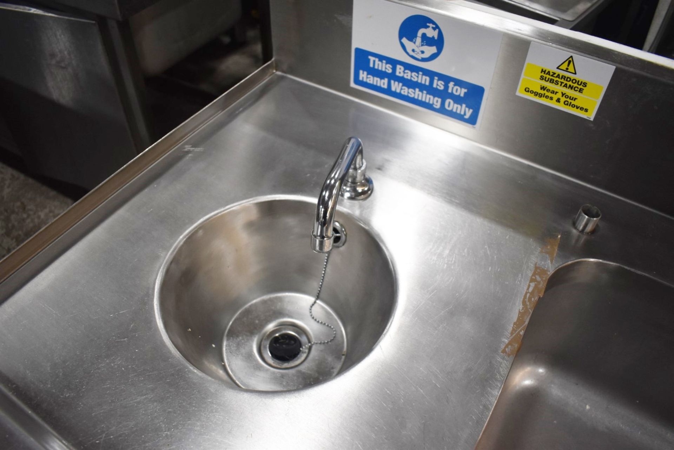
[request] How much distance separates the camera from the chrome faucet (centimeters)? Format: JSON
[reply] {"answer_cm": 72.8}
[request] Give the depth of the metal plug chain relative to the camera. [centimeters] Format: JSON
[reply] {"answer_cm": 93.8}
[request] I want to know how far the surface at (499, 104) is from the camera. [centimeters] Format: JSON
[reply] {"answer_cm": 85.5}
[request] How far does the camera sit from the surface at (572, 294) (centimeters)? Format: JSON
[reply] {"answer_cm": 82.0}
[request] Depth to the surface at (62, 356), please. [centimeters] Format: JSON
[reply] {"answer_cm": 69.7}
[request] Say the depth of the surface at (117, 362). [centimeters] Format: JSON
[reply] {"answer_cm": 69.4}
[request] Next, the distance between the metal plug chain at (311, 311) and the surface at (499, 104). [centimeters] Format: JSON
[reply] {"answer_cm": 37.3}
